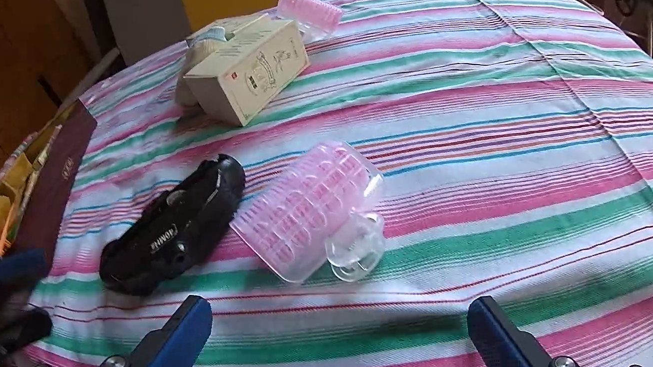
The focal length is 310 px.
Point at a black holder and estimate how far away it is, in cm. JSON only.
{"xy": [174, 229], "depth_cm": 14.0}
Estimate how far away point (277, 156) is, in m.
0.193
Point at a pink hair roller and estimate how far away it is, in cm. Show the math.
Position in the image: (307, 208)
Endpoints: (280, 172), (370, 270)
Size in pixels = √((370 - 280)² + (270 - 172)²) = 133 px
Real size ≈ 5.9 cm
Depth = focal length · real size / size in pixels = 310 · 5.9 / 133 = 13.8 cm
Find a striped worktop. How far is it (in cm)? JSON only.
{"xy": [515, 136], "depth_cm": 16.2}
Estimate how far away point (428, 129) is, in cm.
18.0
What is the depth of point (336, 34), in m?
0.293
